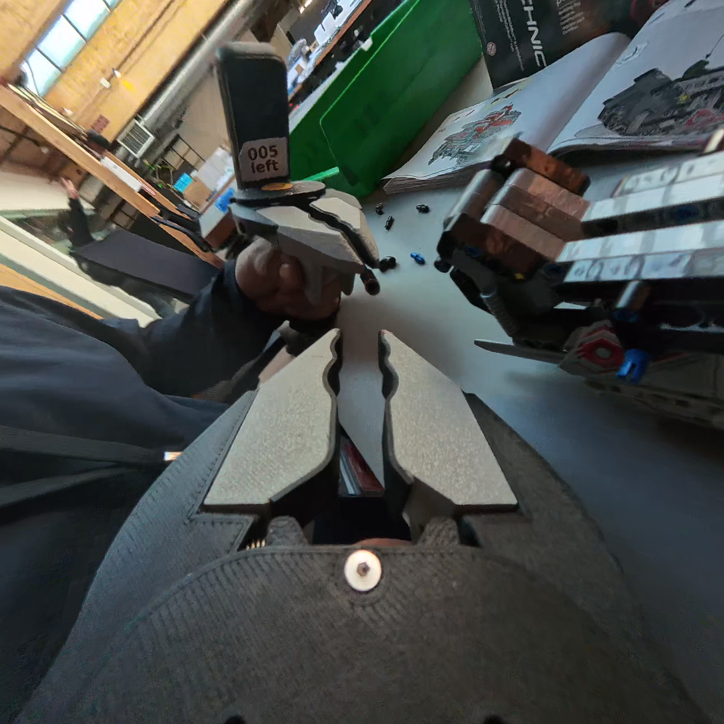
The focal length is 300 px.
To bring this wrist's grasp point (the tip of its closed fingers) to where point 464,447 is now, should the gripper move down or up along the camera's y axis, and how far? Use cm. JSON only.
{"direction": "down", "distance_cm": 3.6}

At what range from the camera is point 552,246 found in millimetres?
93

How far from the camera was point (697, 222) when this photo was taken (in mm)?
76

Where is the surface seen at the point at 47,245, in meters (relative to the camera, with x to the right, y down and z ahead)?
(-3.913, -1.448, 3.782)

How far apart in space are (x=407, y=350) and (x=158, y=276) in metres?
1.273

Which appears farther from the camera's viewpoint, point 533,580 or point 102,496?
point 102,496

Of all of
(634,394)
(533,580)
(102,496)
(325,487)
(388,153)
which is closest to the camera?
(533,580)

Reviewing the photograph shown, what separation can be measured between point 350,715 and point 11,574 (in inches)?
7.67

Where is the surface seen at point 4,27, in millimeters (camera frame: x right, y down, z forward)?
(-3635, -3405, 3090)

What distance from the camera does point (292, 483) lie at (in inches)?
2.64

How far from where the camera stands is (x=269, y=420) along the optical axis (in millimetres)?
84

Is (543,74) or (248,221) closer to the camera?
(248,221)

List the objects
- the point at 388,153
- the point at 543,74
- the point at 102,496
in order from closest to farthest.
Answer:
1. the point at 102,496
2. the point at 543,74
3. the point at 388,153

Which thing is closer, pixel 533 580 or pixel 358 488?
pixel 533 580

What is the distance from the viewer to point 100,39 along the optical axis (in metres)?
4.688

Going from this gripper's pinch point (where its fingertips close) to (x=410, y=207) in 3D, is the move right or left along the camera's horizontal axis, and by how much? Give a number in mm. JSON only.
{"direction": "right", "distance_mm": 52}

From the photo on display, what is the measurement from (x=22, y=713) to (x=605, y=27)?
0.433m

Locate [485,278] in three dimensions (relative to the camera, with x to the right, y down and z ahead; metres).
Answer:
(0.046, -0.031, 0.112)

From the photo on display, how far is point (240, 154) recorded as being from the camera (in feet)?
0.761

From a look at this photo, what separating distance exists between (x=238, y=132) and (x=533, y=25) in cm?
27.8

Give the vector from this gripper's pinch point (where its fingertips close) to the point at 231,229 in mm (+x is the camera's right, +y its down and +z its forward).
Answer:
(-309, -302, 568)

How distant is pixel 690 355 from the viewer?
0.247ft

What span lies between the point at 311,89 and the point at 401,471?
465.9 cm

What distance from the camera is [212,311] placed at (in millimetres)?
321

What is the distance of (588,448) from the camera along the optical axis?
0.119 metres

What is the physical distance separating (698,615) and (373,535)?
0.120 meters

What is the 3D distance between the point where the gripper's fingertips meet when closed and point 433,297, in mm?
96
